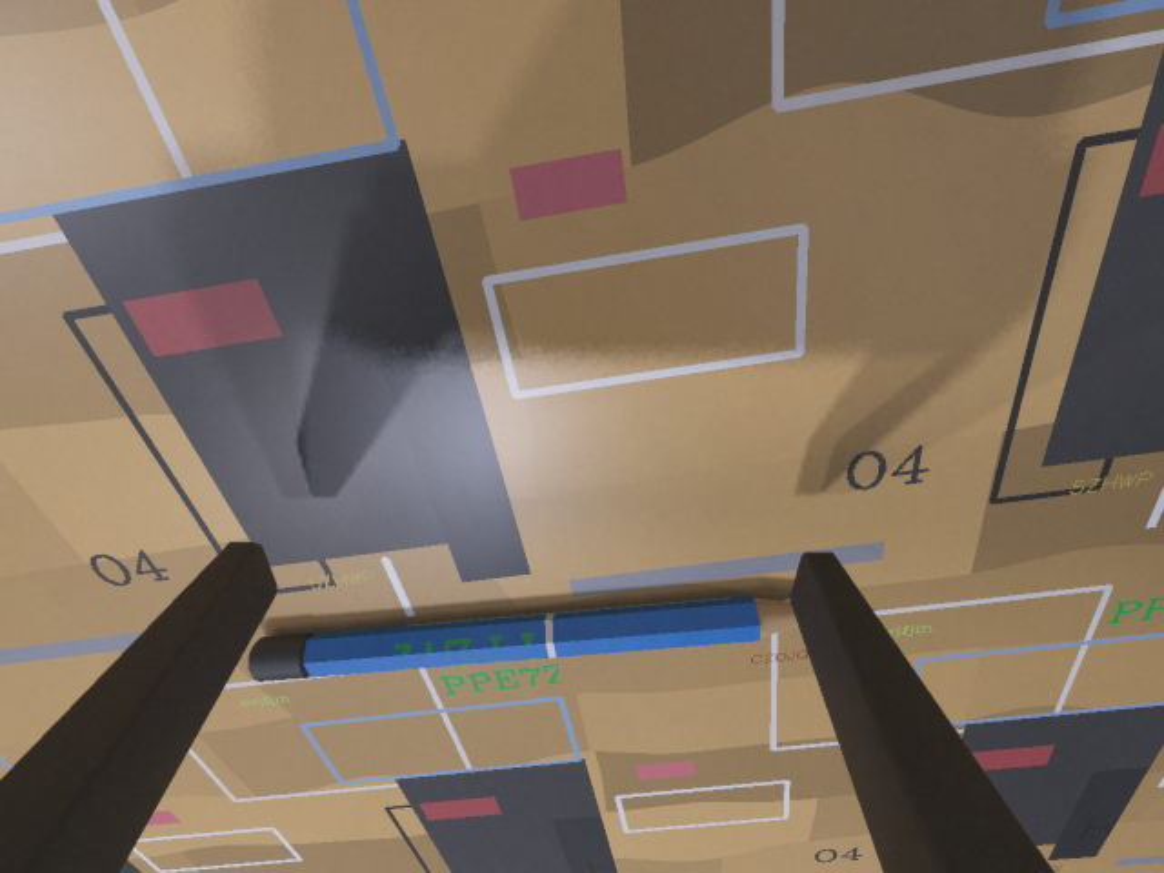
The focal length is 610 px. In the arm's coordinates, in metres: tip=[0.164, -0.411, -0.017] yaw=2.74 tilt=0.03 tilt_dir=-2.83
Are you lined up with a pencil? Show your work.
Pencil: pixel (519, 637)
Spot straight below the gripper: (537, 510)
Gap right in the image ≈ -0.005 m
Gap up in the image ≈ -0.030 m
Image right, in the arm's axes = (cos(yaw), sin(yaw)) = (cos(2.74), sin(2.74)) = (-0.920, 0.391)
Image up, in the arm's axes = (-sin(yaw), cos(yaw)) = (-0.391, -0.920)
Move = gap right × image right + gap up × image up = -0.005 × (-0.920, 0.391) + (-0.030) × (-0.391, -0.920) = (0.016, 0.026) m
New position = tip + move = (0.164, -0.411) + (0.016, 0.026) = (0.180, -0.385) m
Length of the move = √(0.016² + 0.026²) = 0.031 m
Lined up (within 0.02 m)? 0.031 ≥ 0.02, so no
